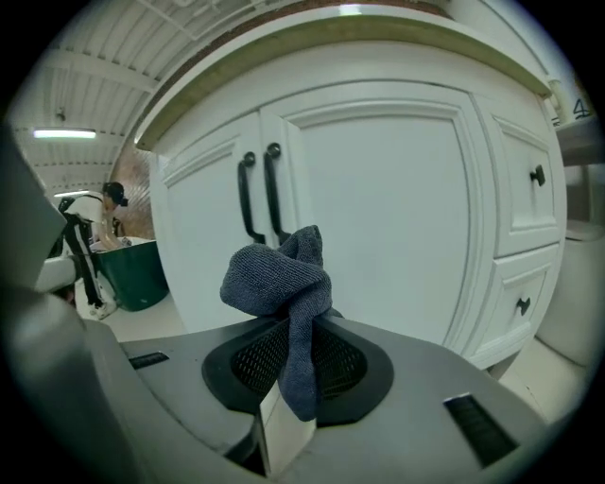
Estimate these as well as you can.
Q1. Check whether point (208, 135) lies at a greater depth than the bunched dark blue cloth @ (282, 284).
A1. yes

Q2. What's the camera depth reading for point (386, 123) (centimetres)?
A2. 12.2

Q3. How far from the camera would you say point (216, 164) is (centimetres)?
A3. 19.3

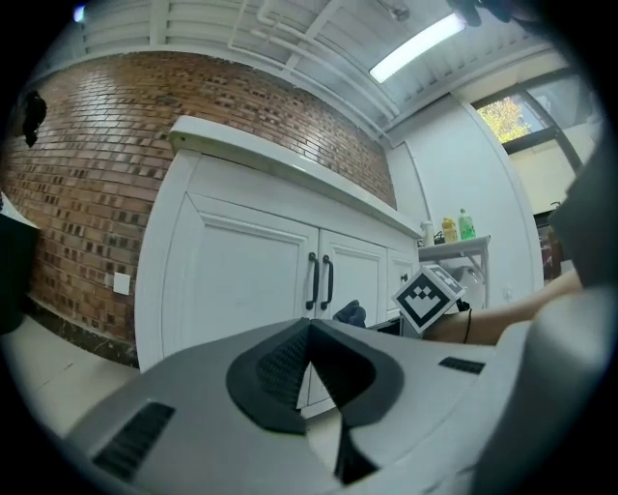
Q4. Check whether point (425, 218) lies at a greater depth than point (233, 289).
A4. yes

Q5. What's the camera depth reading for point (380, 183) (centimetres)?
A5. 165.9

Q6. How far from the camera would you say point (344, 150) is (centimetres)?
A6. 136.1

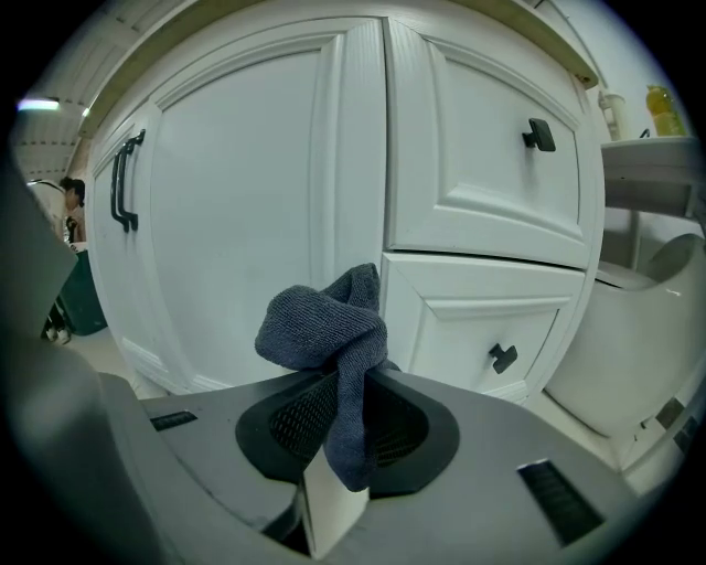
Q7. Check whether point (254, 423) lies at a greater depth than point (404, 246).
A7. no

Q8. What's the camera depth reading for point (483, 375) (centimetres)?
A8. 15.2

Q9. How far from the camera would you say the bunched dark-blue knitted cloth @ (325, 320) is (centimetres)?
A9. 8.7

